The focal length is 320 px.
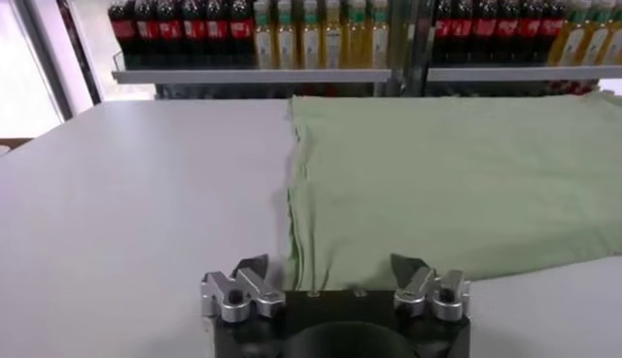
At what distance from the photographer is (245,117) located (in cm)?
48.0

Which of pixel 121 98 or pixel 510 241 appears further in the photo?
pixel 121 98

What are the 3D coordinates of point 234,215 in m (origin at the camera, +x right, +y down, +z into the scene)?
(-0.068, 0.028, 0.284)

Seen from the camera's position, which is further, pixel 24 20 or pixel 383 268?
pixel 24 20

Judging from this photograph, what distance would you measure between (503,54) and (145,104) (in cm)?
107.6

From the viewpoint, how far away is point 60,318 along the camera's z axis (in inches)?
7.80

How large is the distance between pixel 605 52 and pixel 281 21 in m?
1.049

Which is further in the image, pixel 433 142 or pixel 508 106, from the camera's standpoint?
pixel 508 106

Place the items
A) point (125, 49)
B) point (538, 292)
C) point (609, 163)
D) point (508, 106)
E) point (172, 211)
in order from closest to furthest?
point (538, 292)
point (172, 211)
point (609, 163)
point (508, 106)
point (125, 49)

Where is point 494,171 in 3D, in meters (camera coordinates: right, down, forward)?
(0.200, -0.013, 0.349)

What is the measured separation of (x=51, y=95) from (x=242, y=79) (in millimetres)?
1312

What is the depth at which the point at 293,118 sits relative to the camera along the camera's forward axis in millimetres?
470

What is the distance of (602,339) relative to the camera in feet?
0.613

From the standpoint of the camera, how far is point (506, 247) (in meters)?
0.242

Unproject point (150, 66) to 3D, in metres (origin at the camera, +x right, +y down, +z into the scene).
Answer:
(-0.513, -0.374, 1.016)

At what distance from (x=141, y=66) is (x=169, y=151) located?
80.2 cm

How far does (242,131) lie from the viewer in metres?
0.436

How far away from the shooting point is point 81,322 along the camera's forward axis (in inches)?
7.72

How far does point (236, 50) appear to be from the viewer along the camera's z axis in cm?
101.0

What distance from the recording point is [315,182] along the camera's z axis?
0.326 m

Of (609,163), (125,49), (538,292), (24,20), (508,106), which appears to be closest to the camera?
(538,292)

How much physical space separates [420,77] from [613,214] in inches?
29.19

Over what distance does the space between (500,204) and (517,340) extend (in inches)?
5.60
